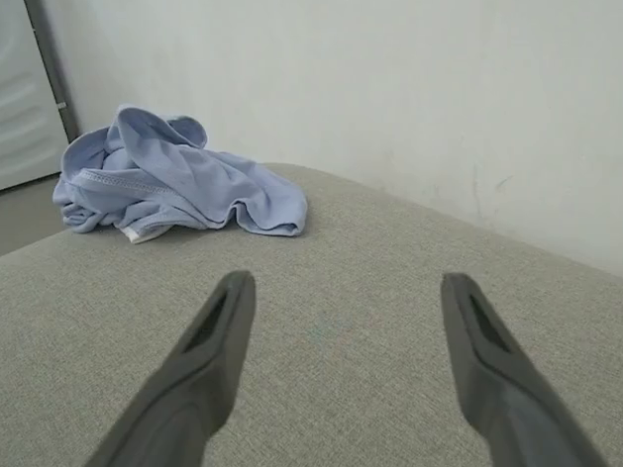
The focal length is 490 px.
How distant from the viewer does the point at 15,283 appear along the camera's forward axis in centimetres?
44.5

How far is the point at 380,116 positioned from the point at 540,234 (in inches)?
10.50

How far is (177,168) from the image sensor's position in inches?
18.30

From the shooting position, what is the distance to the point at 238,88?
0.912 m

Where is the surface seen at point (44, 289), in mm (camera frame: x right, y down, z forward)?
(-222, 47, 424)

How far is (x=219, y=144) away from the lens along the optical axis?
1048 mm

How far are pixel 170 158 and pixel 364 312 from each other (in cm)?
24.9

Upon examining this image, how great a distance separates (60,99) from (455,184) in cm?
149.0

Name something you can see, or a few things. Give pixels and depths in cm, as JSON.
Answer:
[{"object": "garment", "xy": [165, 175], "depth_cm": 45.5}]

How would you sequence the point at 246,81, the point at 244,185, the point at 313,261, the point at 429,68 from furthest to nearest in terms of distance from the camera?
the point at 246,81
the point at 429,68
the point at 244,185
the point at 313,261

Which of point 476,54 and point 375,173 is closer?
point 476,54

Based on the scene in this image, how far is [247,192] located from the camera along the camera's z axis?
49.9 cm

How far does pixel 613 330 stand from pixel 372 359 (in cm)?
17.0

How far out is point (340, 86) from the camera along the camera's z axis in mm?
713

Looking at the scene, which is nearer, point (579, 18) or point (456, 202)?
point (579, 18)

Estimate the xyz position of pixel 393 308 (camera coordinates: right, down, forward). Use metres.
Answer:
(0.058, 0.053, 0.346)

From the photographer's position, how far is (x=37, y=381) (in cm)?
32.8

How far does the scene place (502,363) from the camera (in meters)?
0.079
